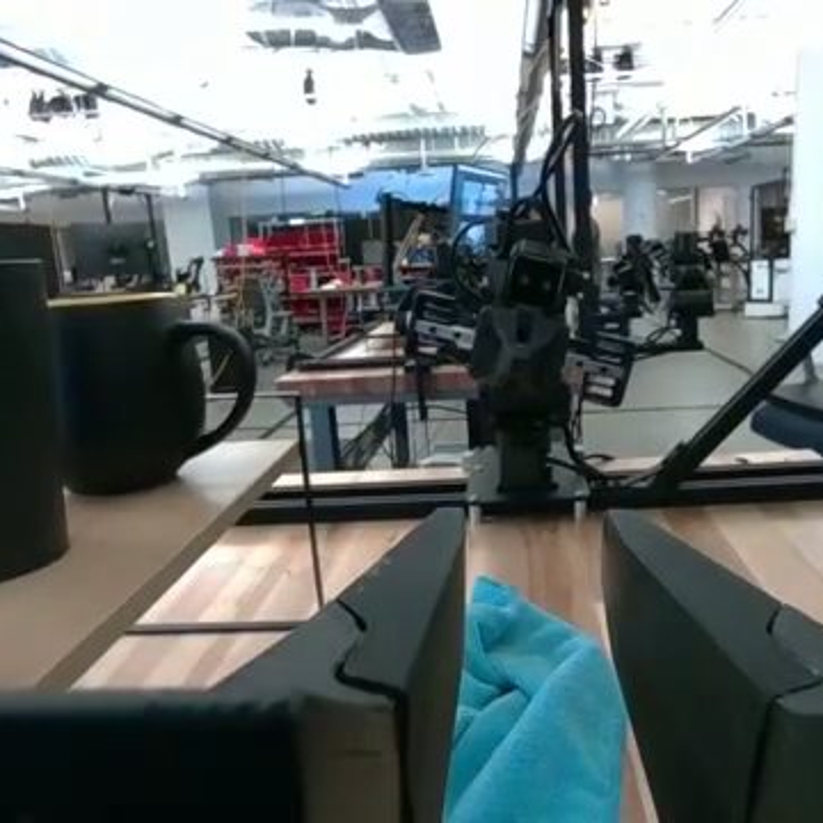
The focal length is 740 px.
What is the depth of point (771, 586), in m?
0.581
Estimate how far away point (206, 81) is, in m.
5.255
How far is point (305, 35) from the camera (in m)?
5.108
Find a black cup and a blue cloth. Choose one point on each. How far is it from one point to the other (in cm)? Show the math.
Black cup: pixel (131, 373), depth ≈ 40.4 cm
Blue cloth: pixel (542, 707), depth ≈ 39.5 cm
Offset in the image plane ≈ 28.7 cm
Depth offset = 40.4 - 39.5 = 0.9 cm
Distance = √(offset in the image plane² + depth offset²) = √(28.7² + 0.9²) = 28.7 cm
